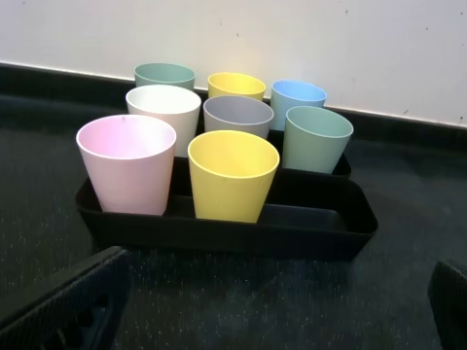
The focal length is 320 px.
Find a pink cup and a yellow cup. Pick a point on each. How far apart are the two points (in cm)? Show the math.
Pink cup: pixel (126, 142), depth ≈ 28.8 cm
Yellow cup: pixel (233, 156), depth ≈ 29.9 cm
Difference in the image plane ≈ 9.7 cm
Depth difference = 29.9 − 28.8 = 1.1 cm
Distance = √(difference in the image plane² + depth difference²) = √(9.7² + 1.1²) = 9.8 cm
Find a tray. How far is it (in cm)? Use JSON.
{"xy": [327, 234], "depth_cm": 28.0}
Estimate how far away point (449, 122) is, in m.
0.537
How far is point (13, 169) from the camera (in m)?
0.338
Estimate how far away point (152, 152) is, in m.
0.294
